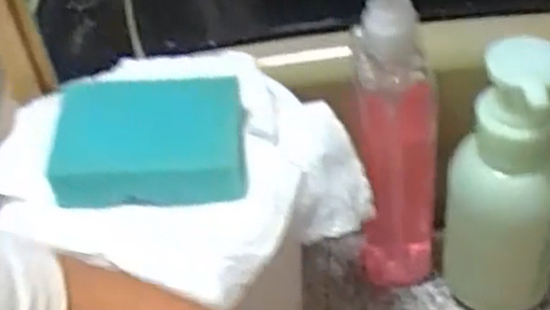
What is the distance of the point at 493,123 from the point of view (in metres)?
0.44

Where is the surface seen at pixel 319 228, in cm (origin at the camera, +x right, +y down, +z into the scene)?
(2.4, 4.0, 43.1)

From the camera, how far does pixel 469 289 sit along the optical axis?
524 millimetres

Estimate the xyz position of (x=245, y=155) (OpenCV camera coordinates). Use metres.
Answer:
(-0.015, 0.000, 0.434)

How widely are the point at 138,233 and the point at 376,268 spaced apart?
0.20 m

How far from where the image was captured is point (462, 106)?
0.53 meters

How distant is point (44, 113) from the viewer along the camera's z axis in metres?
0.48

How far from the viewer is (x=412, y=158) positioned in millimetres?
506

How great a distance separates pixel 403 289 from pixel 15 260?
1.026ft

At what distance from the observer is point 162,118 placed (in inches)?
17.74

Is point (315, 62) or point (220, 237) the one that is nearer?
point (220, 237)

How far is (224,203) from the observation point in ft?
1.42

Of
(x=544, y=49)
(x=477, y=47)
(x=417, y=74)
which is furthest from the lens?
(x=477, y=47)

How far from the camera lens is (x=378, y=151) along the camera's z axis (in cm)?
50.5

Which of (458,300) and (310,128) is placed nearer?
(310,128)

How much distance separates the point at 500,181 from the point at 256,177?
144 millimetres

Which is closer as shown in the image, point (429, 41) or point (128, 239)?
point (128, 239)

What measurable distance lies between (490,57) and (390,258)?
0.19m

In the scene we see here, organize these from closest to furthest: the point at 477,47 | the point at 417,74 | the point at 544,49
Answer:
the point at 544,49 < the point at 417,74 < the point at 477,47

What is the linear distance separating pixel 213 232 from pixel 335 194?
69mm

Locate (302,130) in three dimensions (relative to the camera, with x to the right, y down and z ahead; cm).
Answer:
(1.6, -1.4, 45.1)

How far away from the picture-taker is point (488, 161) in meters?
0.45

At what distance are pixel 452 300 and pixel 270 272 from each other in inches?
5.72
